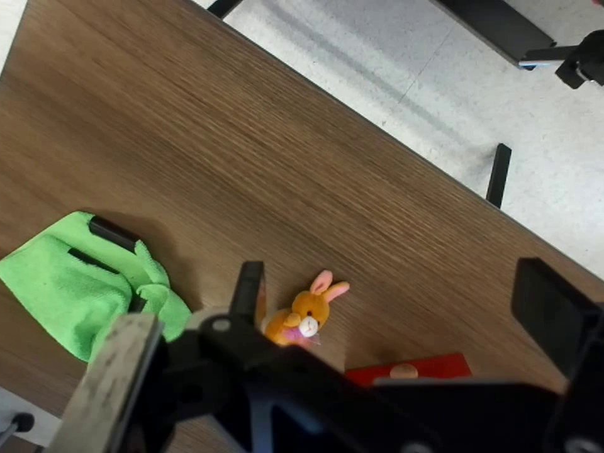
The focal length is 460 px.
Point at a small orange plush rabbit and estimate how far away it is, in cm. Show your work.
Position in the image: (295, 324)
Endpoints: (295, 296), (321, 325)
Size in the image = √((321 − 295)² + (325 − 296)²) = 39 px
Real size ≈ 3.8 cm
Distance from the camera = focal length × real size / size in the image = 460 × 3.8 / 39 = 44.8 cm
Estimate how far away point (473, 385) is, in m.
0.096
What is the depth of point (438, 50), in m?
1.081
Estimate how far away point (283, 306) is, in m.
0.483
